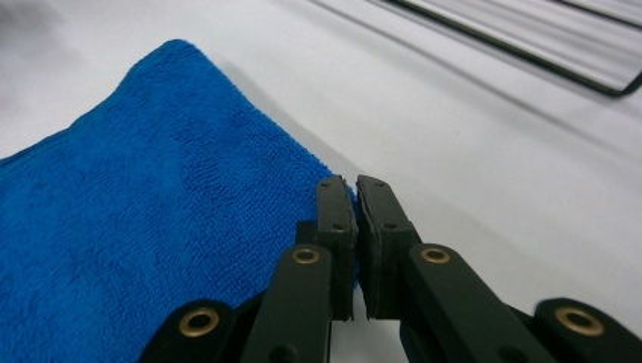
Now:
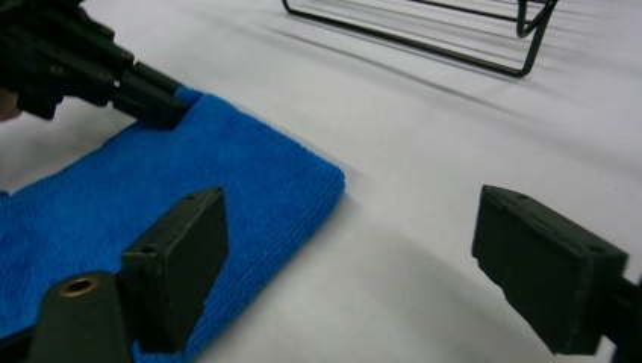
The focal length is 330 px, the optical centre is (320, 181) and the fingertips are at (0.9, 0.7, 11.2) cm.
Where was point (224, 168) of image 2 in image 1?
[224, 192]
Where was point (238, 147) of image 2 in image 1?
[245, 162]
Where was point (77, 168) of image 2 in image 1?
[40, 156]
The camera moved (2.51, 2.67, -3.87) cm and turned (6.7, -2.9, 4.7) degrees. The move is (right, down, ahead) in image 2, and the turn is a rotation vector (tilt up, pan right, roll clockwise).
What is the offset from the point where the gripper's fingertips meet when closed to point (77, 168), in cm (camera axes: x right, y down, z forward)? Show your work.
In image 1: (40, 156)
Lens distortion: small
Corrected for the turn = (40, 156) rotated by (-6.7, 2.9, -4.7) degrees = (68, 216)
Parallax in y = 216 − 168 = 48 px
Pixels from centre = 216 − 181 = 35 px
Depth = (focal length × move down − pixels from centre × move ahead) ÷ parallax = (330 × 2.67 − 35 × (-3.87)) ÷ 48 = (881.1 − (-135.45)) ÷ 48 = 1016.55 ÷ 48 = 21.2 cm
Right of the camera = (x − centre x) × depth ÷ focal length = (77 − 320) × 21.2 ÷ 330 = -15.6 cm
Down from the camera = (y − centre y) × depth ÷ focal length = (168 − 181) × 21.2 ÷ 330 = -0.8 cm
Offset = (right, down, depth) − fingertips = (-15.6, -0.8, 21.2) − (0.9, 0.7, 11.2) = (-16.5, -1.5, 10.0) cm
Would closing now pinch that exact spot? no
